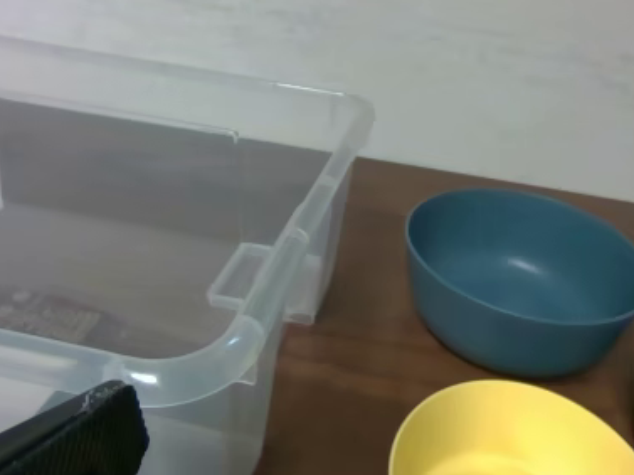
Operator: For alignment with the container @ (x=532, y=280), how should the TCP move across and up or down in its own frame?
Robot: right: 10.8cm, then down: 14.6cm
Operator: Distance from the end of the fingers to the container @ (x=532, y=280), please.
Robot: 36.3cm
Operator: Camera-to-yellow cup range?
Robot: 28.4cm
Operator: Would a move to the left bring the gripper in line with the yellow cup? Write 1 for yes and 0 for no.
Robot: 0
